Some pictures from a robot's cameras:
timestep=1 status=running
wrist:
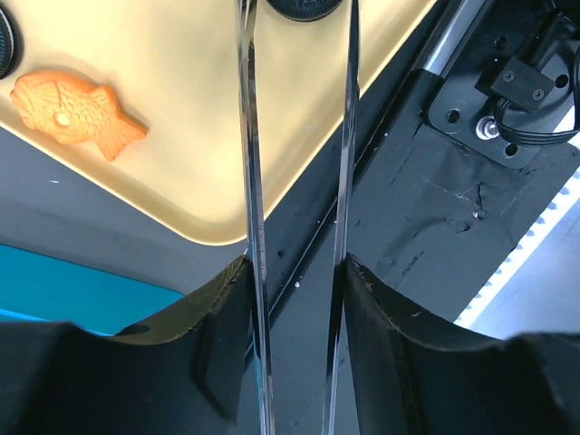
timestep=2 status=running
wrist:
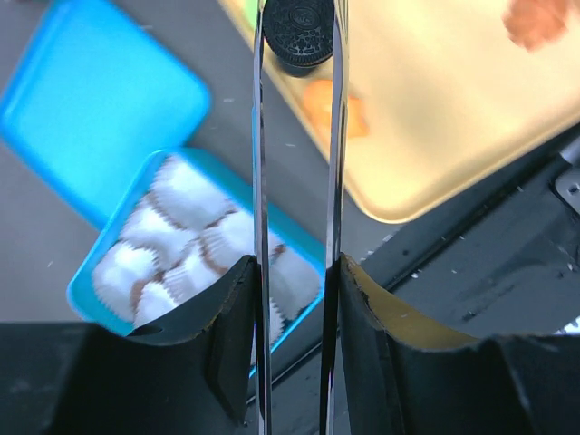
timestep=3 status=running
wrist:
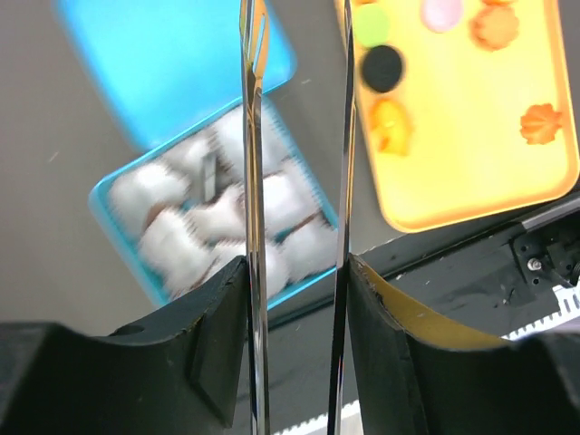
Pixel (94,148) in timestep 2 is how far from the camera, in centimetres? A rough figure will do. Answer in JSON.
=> {"value_cm": 36}
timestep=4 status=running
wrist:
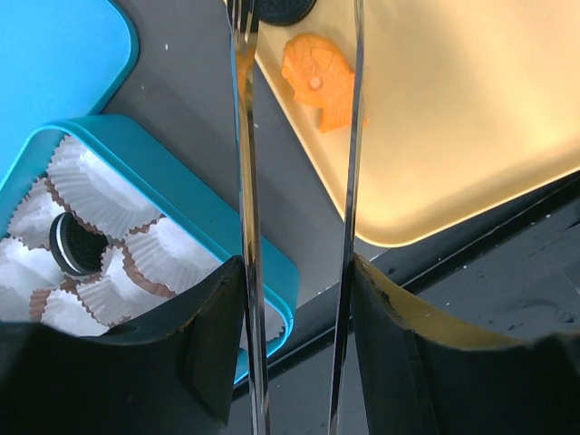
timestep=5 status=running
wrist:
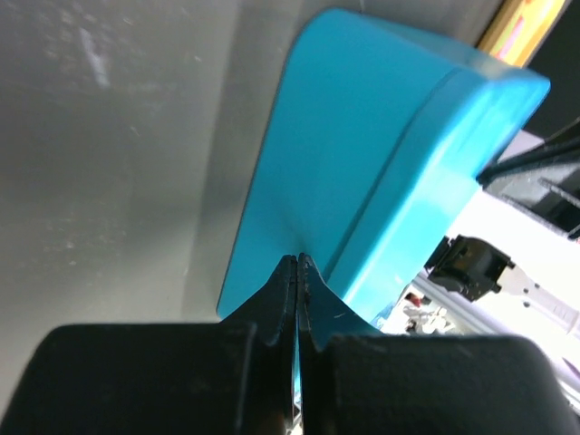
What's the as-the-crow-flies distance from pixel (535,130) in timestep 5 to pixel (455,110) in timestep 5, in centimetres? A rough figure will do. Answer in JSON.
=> {"value_cm": 66}
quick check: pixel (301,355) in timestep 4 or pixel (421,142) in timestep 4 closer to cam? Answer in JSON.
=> {"value": "pixel (421,142) in timestep 4"}
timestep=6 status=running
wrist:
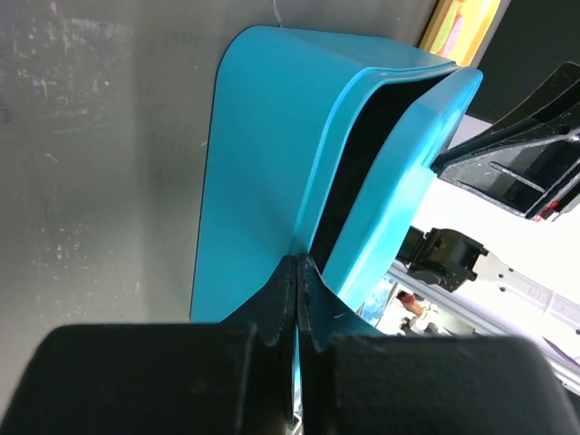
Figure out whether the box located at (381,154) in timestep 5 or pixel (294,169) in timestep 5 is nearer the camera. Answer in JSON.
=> {"value": "box located at (381,154) in timestep 5"}
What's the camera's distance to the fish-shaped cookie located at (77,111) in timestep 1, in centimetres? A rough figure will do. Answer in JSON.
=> {"value_cm": 18}
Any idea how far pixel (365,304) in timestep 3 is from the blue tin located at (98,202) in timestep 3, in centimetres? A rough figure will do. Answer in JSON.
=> {"value_cm": 30}
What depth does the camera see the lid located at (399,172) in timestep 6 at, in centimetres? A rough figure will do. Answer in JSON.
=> {"value_cm": 12}
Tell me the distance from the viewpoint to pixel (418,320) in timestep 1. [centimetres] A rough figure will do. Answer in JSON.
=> {"value_cm": 8}
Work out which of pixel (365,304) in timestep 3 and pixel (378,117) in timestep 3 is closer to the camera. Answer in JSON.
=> {"value": "pixel (365,304) in timestep 3"}
